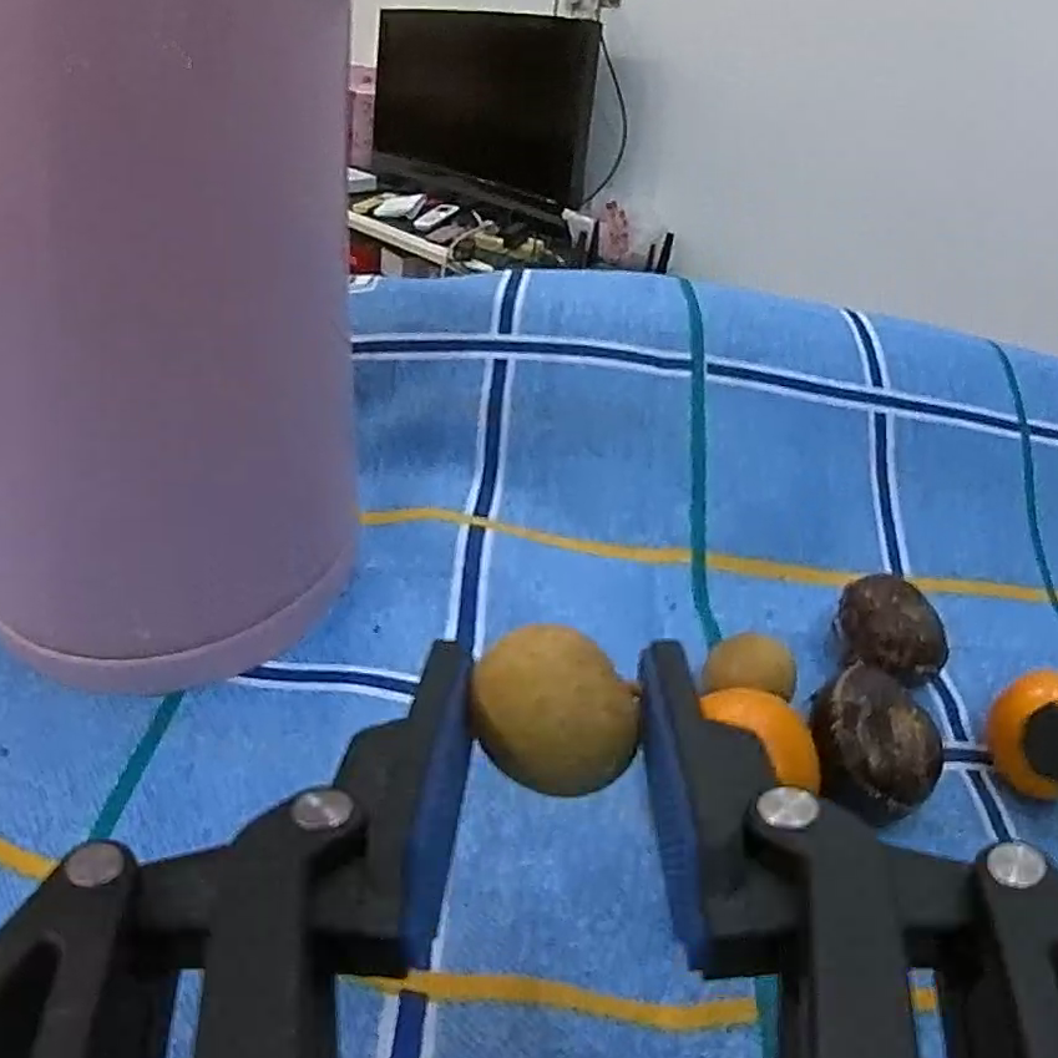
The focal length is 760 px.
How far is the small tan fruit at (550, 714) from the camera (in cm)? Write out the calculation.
True size ≈ 2.3 cm
Edge pixels: (495, 764), (609, 662)
Size in the image = √((609 − 495)² + (764 − 662)²) = 153 px
Distance from the camera = focal length × true size ÷ size in the image = 760 × 2.3 ÷ 153 = 11.4 cm
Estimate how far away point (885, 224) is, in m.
1.31
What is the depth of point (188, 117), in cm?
12.8
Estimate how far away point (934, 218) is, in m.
1.24
